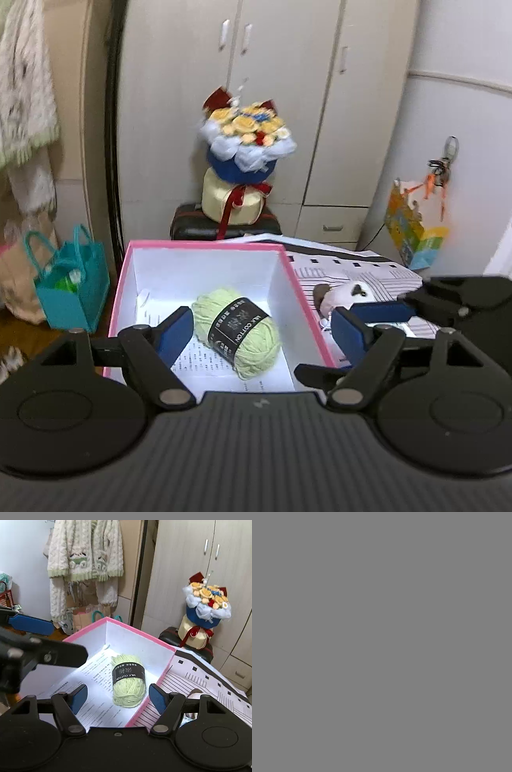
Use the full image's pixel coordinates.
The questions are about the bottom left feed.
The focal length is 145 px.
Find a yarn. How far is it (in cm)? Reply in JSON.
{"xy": [128, 680], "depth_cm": 28.0}
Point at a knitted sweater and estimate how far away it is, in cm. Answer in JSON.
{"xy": [84, 557], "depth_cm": 74.2}
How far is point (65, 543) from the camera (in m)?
0.61
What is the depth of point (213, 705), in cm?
7.0
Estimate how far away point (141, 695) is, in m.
0.29
